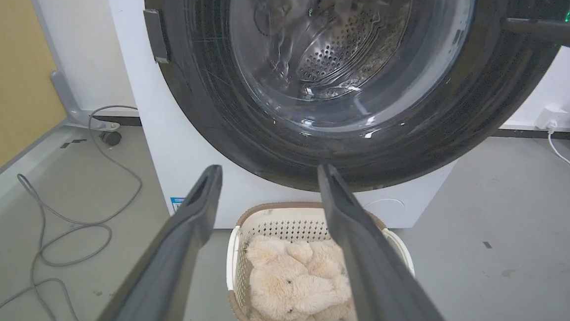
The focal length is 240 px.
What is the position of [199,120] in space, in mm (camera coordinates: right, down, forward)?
(-130, -59, 362)

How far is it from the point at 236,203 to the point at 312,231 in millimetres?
178

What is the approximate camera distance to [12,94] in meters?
0.64

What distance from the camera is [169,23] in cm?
27.3

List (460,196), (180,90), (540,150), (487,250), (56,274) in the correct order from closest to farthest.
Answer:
1. (180,90)
2. (56,274)
3. (487,250)
4. (460,196)
5. (540,150)

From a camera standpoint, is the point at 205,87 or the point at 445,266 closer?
the point at 205,87

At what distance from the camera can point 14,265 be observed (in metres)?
0.50

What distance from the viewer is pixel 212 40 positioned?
318mm

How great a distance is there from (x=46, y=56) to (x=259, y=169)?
89.2 cm

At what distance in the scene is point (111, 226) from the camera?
1.989ft

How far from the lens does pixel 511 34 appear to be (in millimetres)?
310

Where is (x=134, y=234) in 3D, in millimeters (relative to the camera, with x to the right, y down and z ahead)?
(-378, 187, 593)

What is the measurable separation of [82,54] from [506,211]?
59.72 inches

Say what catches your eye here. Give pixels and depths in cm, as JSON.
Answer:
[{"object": "dark bar", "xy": [510, 24], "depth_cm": 30.4}, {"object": "door", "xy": [337, 148], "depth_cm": 42.9}]

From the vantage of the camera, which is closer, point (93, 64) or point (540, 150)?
point (93, 64)

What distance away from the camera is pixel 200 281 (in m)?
0.52

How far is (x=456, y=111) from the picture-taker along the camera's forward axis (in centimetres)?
38.3

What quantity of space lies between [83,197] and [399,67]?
862 mm
